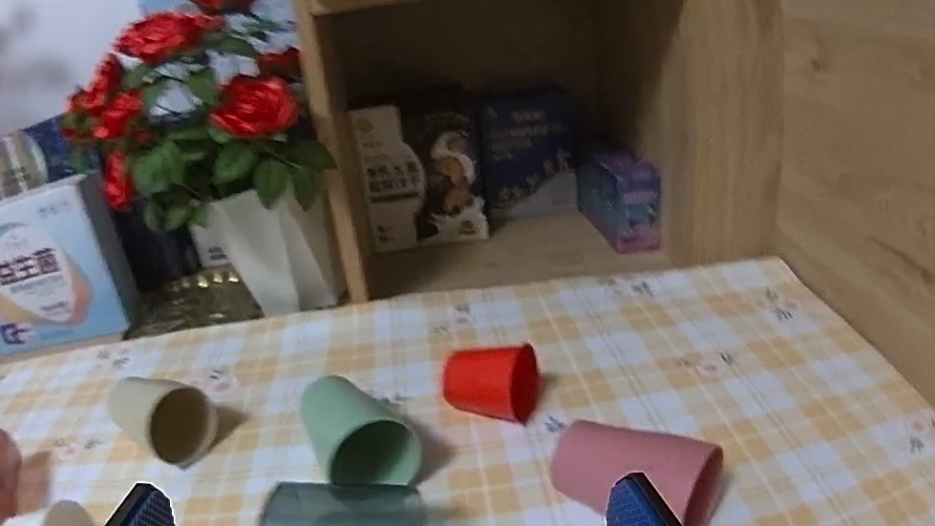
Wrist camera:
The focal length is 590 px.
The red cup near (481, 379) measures 5.4 cm across.
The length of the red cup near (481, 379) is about 8.4 cm.
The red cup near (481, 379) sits 46.0 cm from the camera.
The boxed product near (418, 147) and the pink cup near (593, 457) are 56.8 cm apart.
